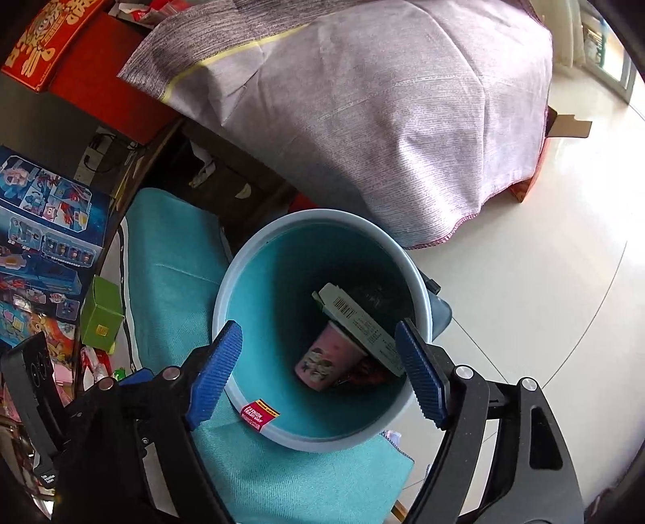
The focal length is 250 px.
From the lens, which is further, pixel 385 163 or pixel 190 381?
pixel 385 163

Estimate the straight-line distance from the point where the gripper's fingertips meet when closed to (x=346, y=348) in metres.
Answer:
0.198

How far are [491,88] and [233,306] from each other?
1.258 ft

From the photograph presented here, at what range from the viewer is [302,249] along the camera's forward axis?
0.296 meters

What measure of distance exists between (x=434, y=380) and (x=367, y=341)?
0.242m

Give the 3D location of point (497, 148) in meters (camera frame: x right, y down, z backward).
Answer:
(0.212, -0.132, -0.216)

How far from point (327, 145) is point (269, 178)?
0.438 m

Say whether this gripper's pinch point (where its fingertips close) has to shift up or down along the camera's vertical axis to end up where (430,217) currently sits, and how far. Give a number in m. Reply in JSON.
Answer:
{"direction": "up", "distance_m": 0.073}

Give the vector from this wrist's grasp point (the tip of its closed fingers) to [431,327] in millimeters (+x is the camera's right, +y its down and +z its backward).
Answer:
(81, 13, -34)

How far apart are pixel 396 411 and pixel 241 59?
19.11 inches

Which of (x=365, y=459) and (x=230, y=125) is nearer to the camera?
(x=365, y=459)

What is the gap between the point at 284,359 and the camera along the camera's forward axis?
336 millimetres

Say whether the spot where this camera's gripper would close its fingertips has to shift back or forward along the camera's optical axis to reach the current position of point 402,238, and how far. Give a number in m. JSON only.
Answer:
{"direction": "forward", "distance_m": 0.089}

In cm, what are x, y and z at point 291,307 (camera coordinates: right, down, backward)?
(-4.2, 7.3, -37.1)

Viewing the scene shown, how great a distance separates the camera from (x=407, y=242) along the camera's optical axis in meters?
0.217

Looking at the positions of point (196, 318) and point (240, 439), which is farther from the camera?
point (196, 318)

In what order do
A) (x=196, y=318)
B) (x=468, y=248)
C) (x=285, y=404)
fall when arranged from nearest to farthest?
(x=285, y=404), (x=196, y=318), (x=468, y=248)

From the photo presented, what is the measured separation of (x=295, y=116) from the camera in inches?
9.55

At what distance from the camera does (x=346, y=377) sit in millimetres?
320

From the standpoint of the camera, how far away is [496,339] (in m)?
0.442

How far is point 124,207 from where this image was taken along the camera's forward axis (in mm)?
424

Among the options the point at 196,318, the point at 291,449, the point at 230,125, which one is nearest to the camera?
the point at 291,449

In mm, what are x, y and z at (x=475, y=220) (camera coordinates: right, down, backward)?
(397, -100, -536)

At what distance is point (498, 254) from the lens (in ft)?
1.600

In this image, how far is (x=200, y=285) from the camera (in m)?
0.345

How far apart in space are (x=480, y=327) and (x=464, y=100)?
19.38 inches

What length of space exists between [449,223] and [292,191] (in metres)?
0.563
